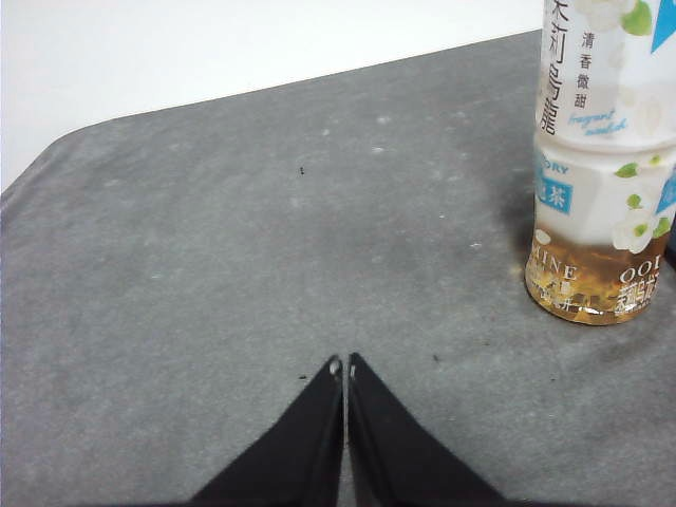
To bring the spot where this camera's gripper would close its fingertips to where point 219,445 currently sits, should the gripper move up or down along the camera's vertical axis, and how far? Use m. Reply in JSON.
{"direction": "down", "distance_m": 0.065}

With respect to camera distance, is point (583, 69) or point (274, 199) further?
point (274, 199)

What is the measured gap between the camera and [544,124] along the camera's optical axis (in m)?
0.211

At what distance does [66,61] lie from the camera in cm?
63.0

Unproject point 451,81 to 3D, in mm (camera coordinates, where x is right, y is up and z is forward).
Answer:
(124, 203, 567)

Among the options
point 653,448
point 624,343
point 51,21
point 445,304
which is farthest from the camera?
point 51,21

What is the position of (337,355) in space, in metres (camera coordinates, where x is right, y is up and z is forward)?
(-0.005, -0.057, 0.269)

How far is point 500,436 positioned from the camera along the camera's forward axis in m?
0.216

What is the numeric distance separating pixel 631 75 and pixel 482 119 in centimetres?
29.9

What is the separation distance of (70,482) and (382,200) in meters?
0.274

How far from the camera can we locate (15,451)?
0.842 feet

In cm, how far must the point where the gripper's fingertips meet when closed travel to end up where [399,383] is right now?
13.3

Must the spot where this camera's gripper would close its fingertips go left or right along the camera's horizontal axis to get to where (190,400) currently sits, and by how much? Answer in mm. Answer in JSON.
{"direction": "left", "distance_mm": 86}

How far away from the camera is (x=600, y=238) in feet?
0.738

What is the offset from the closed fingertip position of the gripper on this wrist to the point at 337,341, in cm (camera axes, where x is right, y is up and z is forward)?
(-0.6, -2.1, 15.5)

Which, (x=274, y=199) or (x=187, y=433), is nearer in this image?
(x=187, y=433)

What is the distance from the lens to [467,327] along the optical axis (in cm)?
26.9

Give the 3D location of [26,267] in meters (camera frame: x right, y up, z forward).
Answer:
(-0.267, -0.011, 0.403)

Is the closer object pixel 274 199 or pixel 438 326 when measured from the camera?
pixel 438 326

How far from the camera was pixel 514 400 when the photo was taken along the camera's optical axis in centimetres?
22.9

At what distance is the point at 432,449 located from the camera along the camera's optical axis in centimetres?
7.8

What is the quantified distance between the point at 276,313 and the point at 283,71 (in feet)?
1.516

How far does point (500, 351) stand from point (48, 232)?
16.23 inches

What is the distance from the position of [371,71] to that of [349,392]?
611mm

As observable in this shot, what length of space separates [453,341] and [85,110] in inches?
25.00

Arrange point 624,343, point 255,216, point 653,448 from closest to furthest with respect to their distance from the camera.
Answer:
point 653,448, point 624,343, point 255,216

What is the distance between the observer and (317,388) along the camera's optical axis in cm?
10.1
